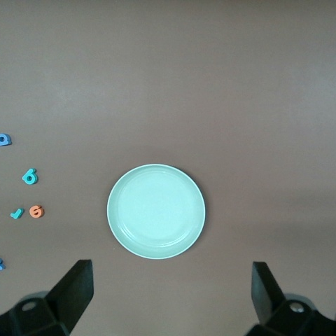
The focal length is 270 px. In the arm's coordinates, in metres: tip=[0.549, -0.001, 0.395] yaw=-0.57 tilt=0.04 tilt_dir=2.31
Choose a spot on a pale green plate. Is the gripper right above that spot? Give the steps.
Pale green plate: pixel (156, 211)
Where the gripper would land: (192, 177)
Gap right in the image ≈ -0.077 m
Gap up in the image ≈ -0.071 m
Image right, in the arm's axes = (cos(yaw), sin(yaw)) = (cos(-0.57), sin(-0.57)) = (0.842, -0.540)
Image up, in the arm's axes = (-sin(yaw), cos(yaw)) = (0.540, 0.842)
Move = gap right × image right + gap up × image up = -0.077 × (0.842, -0.540) + (-0.071) × (0.540, 0.842) = (-0.103, -0.018) m
New position = tip + move = (0.549, -0.001) + (-0.103, -0.018) = (0.446, -0.019) m
Distance to move = √((-0.103)² + (-0.018)²) = 0.105 m
Lined up (within 0.02 m)? 0.105 ≥ 0.02, so no
